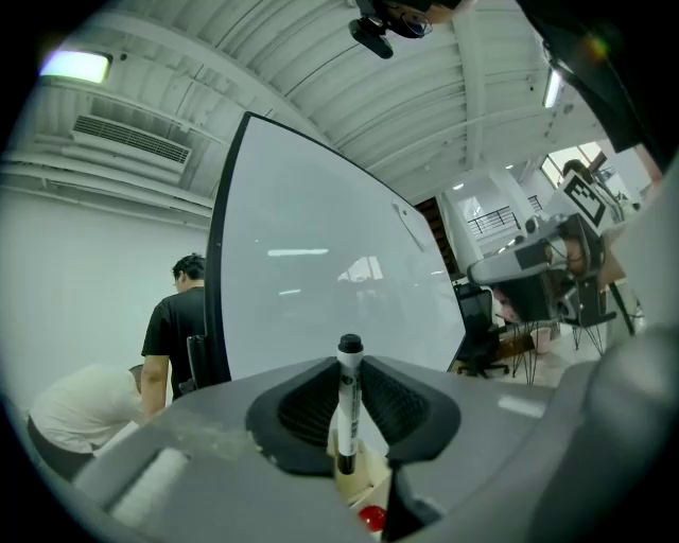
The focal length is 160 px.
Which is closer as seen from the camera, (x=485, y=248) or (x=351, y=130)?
(x=351, y=130)

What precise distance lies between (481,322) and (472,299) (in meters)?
0.30

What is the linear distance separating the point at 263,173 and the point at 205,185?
1.99m

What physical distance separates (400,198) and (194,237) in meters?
2.11

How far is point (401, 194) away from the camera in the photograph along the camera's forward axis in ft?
7.59

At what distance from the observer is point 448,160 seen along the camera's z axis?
1.80 meters

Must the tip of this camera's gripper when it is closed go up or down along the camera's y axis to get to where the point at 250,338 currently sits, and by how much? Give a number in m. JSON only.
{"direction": "down", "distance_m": 0.027}

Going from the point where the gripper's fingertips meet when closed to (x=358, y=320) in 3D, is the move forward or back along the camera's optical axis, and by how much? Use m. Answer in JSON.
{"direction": "forward", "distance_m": 0.192}

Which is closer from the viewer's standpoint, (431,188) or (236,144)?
(236,144)

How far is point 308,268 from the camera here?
0.27m

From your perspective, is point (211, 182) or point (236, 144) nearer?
point (236, 144)

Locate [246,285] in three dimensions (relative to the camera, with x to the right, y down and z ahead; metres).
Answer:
(-0.124, 0.018, 0.188)

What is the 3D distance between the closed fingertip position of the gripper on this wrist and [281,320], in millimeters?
132

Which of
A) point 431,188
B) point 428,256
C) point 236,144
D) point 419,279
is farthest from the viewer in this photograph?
point 431,188

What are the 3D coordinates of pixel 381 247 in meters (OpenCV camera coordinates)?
(0.114, -0.072, 0.460)

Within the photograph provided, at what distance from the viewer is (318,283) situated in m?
0.27

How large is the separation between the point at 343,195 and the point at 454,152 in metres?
2.48

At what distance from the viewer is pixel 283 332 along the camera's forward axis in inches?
7.92

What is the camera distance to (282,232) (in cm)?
25.4

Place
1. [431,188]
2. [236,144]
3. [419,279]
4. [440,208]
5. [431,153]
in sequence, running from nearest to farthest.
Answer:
1. [236,144]
2. [419,279]
3. [431,153]
4. [431,188]
5. [440,208]

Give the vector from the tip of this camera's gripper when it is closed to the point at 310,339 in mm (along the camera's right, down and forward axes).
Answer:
(-56, 47, 113)

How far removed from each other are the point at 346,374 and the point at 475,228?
6648 mm

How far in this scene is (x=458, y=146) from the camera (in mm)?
1558

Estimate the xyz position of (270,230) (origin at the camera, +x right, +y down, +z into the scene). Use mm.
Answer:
(-116, -66, 239)

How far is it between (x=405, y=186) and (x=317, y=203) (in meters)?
2.48

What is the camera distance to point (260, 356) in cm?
16.8

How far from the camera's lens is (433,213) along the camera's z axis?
2.78 metres
